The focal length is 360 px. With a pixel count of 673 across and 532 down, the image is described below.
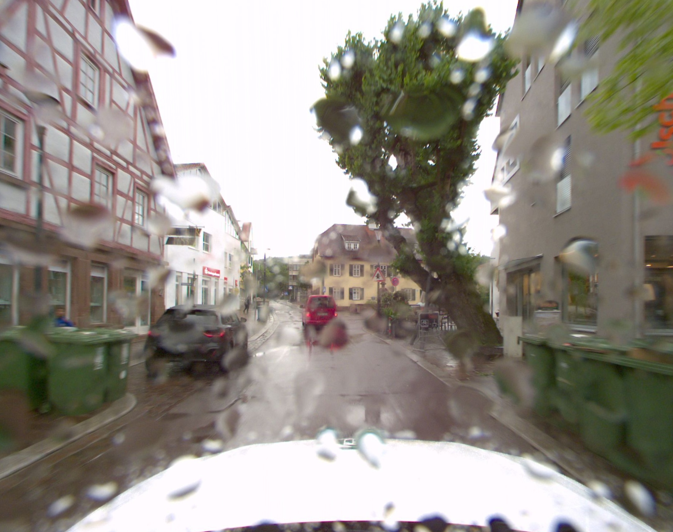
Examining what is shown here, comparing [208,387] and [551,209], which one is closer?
[208,387]

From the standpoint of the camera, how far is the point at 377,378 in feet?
22.8

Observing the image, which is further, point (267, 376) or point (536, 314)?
point (536, 314)

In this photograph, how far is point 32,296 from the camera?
325 inches

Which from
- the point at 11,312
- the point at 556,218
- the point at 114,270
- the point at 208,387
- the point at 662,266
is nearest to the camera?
the point at 208,387

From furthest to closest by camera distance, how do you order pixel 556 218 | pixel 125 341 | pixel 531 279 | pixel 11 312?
pixel 531 279, pixel 556 218, pixel 11 312, pixel 125 341

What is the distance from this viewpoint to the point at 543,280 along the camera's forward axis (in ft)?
42.7

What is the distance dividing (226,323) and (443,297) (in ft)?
22.3

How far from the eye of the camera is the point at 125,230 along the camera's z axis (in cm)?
1181

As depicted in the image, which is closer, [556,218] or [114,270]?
[114,270]

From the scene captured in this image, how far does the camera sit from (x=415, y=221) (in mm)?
10840

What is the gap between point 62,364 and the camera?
4792 millimetres

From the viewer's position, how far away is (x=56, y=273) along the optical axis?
9621 millimetres

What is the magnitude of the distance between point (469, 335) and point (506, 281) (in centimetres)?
754

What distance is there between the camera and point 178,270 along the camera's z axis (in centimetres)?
2537

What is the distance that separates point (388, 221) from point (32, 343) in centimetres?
1050

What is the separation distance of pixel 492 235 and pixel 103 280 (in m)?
30.3

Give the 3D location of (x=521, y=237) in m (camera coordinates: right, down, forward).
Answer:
(8.03, -1.15, 15.44)

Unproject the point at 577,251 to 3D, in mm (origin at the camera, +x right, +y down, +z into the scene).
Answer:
(7603, -423, 11110)

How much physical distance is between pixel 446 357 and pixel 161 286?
10.8m

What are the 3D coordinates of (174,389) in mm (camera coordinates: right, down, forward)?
(-3275, 2494, 7151)

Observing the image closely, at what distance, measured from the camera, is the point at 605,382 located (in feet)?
10.2

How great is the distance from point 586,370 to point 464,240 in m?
9.36
